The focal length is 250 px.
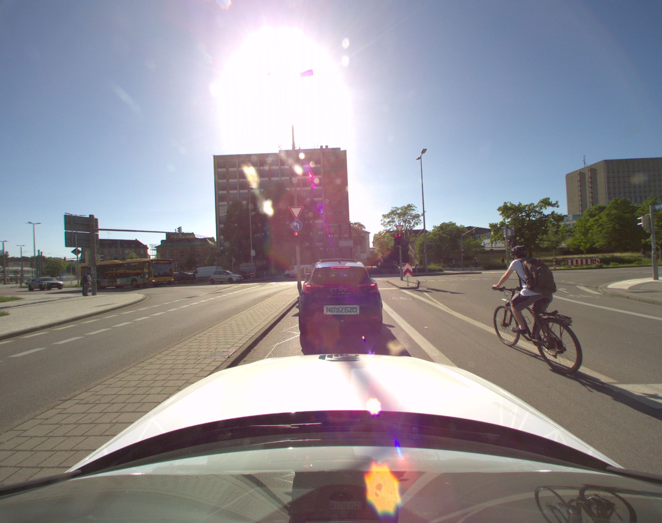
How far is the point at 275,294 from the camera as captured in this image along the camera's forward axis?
11.2 meters

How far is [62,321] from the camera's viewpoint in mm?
7991

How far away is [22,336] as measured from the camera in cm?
653

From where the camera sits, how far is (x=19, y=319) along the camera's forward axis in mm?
9222

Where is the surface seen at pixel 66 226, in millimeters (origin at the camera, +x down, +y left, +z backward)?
(-2425, 19799, -18222)

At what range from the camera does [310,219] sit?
65497 millimetres

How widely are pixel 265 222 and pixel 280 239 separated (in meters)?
4.51

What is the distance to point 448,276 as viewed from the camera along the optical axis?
20.4m

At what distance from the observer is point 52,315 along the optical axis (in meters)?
9.44

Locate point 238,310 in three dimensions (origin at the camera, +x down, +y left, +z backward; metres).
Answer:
(1.64, 3.22, -8.20)

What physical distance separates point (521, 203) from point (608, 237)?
18.7 m

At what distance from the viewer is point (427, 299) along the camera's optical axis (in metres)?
9.41

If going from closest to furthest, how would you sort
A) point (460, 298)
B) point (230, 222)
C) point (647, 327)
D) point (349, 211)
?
point (647, 327) → point (460, 298) → point (230, 222) → point (349, 211)

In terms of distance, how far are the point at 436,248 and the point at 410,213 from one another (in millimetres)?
28111

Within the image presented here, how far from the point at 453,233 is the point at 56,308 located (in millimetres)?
45376

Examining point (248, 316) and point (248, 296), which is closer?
point (248, 316)

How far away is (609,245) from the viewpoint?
46562mm

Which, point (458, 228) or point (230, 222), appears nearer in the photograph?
point (458, 228)

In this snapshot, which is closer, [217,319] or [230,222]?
[217,319]

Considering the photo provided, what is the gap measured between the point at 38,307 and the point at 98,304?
3.63 metres

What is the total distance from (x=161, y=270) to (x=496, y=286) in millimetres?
32646

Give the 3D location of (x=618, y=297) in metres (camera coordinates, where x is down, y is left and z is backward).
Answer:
(1.32, -10.08, -8.84)

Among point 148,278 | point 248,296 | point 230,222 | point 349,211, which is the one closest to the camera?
point 248,296
